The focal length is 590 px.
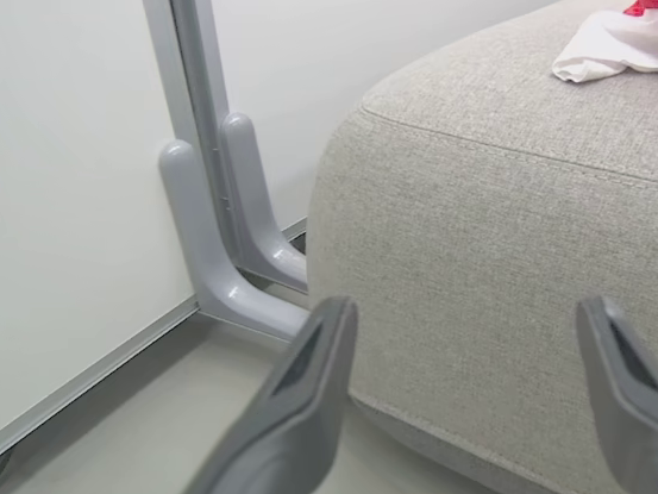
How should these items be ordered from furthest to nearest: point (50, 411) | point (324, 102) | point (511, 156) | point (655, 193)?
point (324, 102) → point (50, 411) → point (511, 156) → point (655, 193)

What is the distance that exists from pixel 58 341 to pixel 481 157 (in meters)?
0.41

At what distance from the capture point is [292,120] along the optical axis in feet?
2.37

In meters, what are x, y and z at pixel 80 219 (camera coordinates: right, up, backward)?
(-0.198, 0.022, -0.547)

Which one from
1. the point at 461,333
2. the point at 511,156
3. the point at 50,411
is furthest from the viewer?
the point at 50,411

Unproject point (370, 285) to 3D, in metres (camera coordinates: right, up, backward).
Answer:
(0.027, -0.025, -0.393)

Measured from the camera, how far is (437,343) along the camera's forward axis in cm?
37.0

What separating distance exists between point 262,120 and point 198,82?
0.09 m

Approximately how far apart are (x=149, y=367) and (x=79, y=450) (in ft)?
0.37

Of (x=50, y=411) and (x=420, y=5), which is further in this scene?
(x=420, y=5)

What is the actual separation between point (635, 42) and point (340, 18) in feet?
1.54

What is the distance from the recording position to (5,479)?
0.60 meters

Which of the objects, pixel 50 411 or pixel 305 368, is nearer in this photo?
pixel 305 368

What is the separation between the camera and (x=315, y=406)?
0.280ft

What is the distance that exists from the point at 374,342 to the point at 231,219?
0.33 metres

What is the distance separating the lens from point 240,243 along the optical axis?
0.71 meters

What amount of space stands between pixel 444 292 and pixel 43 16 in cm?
35.3

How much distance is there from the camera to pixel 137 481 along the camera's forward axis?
57.4 cm

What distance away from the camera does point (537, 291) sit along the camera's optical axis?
0.30 meters

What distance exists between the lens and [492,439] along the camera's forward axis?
380 millimetres

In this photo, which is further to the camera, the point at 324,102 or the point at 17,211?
the point at 324,102

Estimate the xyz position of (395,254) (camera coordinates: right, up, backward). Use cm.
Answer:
(4.1, -0.4, -36.6)

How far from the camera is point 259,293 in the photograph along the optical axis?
0.67 metres
